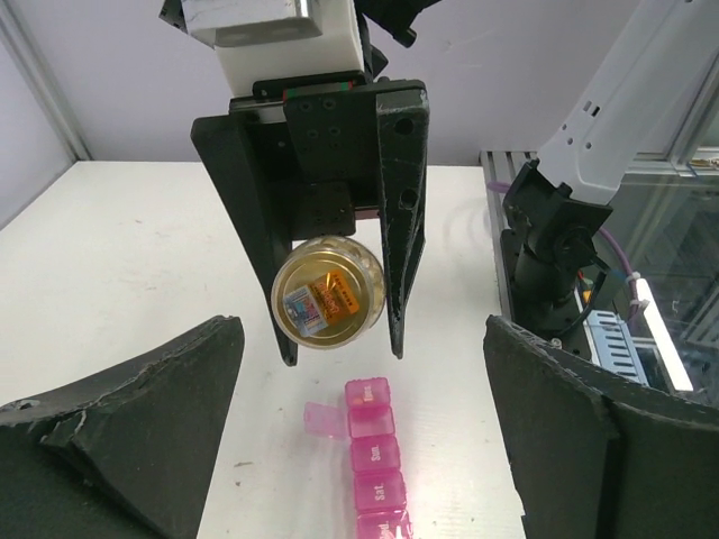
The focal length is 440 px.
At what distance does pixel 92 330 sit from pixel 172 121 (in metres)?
0.407

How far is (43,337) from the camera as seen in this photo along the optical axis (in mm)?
487

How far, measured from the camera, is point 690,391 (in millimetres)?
401

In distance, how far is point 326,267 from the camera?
16.8 centimetres

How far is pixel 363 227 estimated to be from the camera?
590mm

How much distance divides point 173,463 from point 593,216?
0.390 m

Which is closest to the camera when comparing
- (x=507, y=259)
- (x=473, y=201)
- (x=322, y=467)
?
(x=322, y=467)

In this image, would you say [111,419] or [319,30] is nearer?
[111,419]

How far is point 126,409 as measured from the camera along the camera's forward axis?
7.9cm

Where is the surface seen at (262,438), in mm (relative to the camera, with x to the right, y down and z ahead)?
(-87, 147, 391)

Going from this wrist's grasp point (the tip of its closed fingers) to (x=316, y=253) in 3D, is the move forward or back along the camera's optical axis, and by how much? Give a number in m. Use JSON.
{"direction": "forward", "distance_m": 0.020}

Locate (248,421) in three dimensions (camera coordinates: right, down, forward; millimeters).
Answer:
(-102, 136, 403)

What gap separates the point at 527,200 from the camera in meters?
0.408

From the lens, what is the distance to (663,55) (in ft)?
1.001

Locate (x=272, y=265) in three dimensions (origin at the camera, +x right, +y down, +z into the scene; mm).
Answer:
(-42, -4, 210)

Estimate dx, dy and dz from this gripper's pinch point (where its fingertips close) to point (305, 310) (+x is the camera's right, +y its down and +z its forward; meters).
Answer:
(-0.021, -0.004, 0.020)

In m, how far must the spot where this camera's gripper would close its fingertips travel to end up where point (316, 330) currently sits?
0.028

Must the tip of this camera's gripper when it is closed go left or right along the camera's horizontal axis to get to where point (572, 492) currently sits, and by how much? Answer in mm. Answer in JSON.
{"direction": "right", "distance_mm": 41}

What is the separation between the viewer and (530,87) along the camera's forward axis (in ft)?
2.092

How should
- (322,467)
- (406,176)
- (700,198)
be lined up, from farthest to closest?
(700,198) > (322,467) > (406,176)

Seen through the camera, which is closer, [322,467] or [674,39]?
[674,39]

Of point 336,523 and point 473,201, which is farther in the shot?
point 473,201

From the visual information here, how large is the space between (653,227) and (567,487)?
2.554 ft

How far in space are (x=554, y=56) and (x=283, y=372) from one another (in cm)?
55.4

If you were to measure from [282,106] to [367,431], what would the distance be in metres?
0.276

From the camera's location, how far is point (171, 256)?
0.572 m

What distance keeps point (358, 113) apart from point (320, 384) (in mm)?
297
